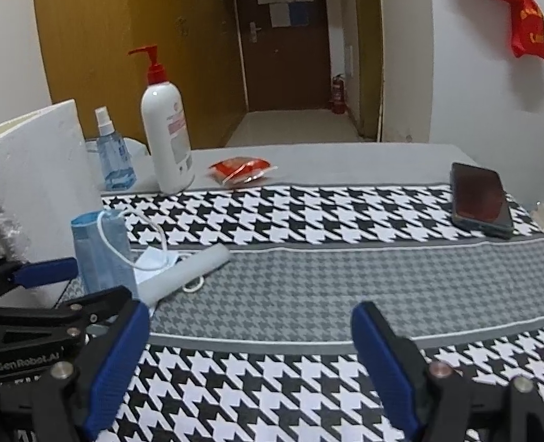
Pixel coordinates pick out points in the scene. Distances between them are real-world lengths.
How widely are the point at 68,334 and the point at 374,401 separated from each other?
17.6cm

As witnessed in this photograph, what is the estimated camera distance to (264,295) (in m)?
0.252

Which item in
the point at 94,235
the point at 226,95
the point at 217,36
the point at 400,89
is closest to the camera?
the point at 94,235

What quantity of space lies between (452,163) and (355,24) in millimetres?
2612

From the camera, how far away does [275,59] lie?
11.392ft

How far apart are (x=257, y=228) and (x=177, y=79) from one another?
5.619ft

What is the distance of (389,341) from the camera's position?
91 millimetres

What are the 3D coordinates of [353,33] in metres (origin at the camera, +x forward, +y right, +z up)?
(2.578, 0.789, 1.747)

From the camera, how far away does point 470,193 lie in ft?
1.114

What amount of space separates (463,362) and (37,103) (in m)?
1.852

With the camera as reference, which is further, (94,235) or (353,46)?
(353,46)

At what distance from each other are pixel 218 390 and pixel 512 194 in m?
1.687

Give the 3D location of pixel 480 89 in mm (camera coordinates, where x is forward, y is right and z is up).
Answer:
(1062, 894, 549)

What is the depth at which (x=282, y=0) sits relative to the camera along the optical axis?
10.042ft

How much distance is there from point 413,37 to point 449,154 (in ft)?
3.616

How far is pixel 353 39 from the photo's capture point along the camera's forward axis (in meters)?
2.632

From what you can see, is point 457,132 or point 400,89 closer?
point 457,132

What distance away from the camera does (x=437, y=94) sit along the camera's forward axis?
3.661ft

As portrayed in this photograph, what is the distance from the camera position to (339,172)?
1.423 ft

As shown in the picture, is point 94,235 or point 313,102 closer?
point 94,235

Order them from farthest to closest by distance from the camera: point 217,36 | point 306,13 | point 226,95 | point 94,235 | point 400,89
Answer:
1. point 306,13
2. point 226,95
3. point 217,36
4. point 400,89
5. point 94,235

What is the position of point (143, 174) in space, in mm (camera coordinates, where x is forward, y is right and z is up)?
(491, -209, 76)

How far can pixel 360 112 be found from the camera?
2730 mm
